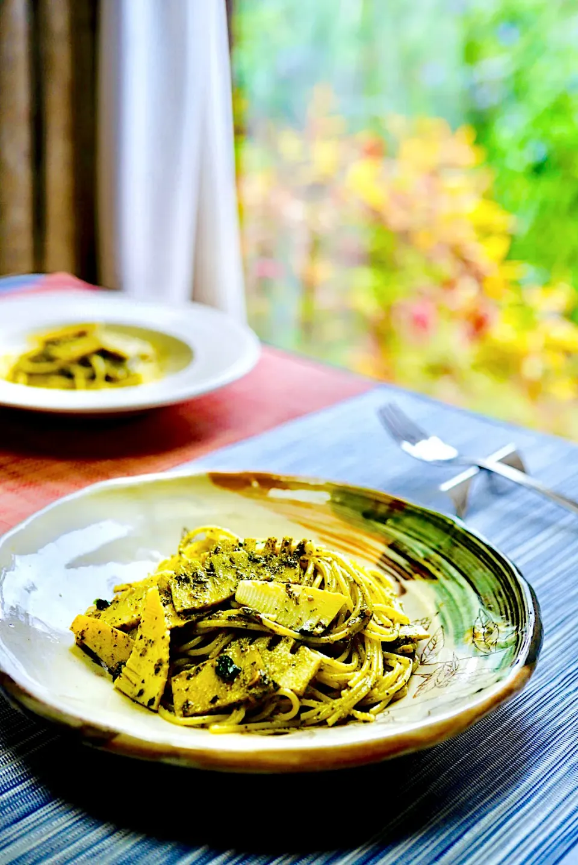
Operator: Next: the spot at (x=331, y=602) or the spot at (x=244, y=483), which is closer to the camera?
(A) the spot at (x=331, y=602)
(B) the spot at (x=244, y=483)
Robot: (A)
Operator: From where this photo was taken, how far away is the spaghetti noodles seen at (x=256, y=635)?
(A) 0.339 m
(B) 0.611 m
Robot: (B)
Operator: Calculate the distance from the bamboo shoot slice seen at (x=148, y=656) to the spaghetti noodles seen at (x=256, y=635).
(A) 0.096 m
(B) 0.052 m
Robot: (B)
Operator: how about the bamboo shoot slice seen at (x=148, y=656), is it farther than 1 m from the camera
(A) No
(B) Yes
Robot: (A)
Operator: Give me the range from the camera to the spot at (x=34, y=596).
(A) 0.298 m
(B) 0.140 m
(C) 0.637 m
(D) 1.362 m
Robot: (C)
